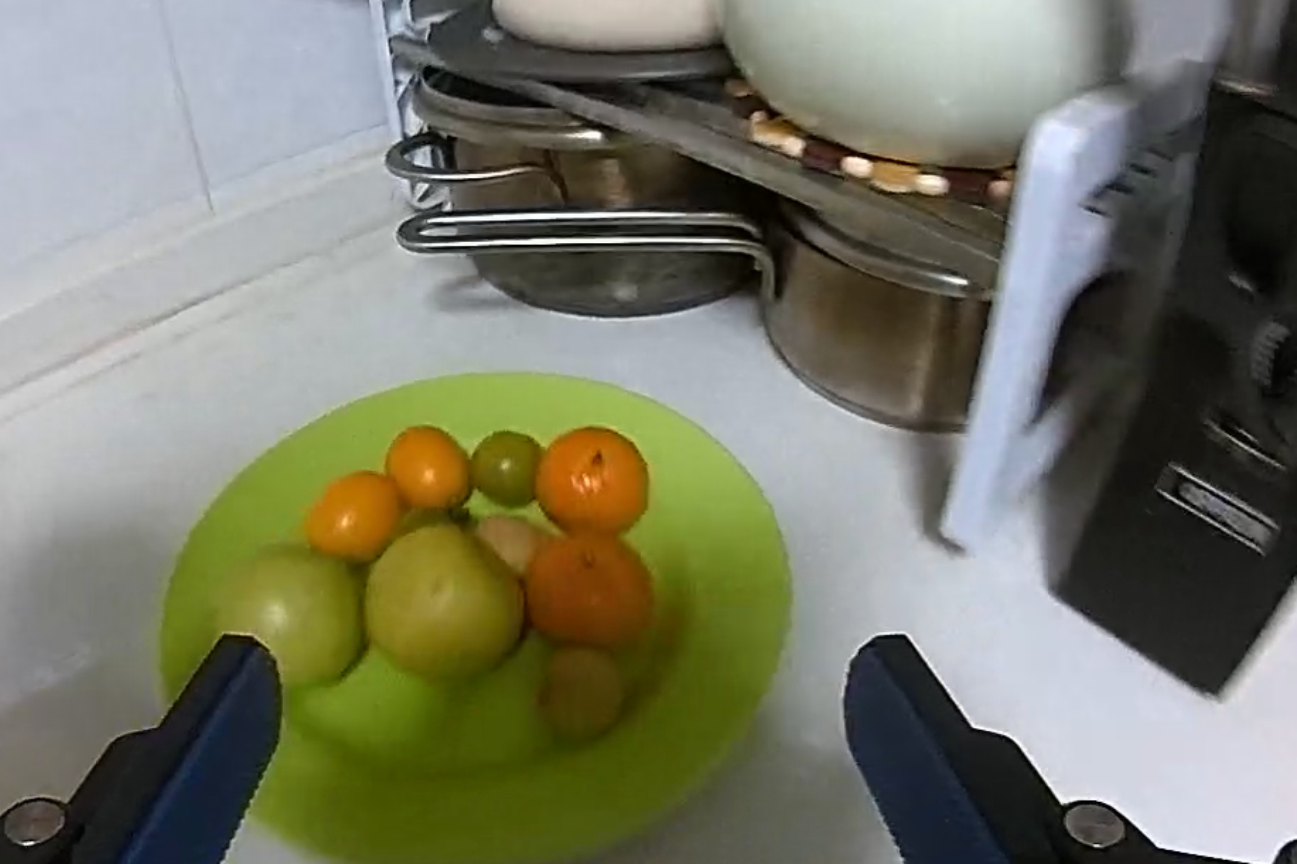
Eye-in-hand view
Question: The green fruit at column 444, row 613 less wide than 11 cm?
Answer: Yes.

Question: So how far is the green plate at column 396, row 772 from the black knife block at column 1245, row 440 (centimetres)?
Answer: Roughly 28.0 cm.

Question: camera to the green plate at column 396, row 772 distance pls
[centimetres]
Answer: Roughly 24.7 cm.

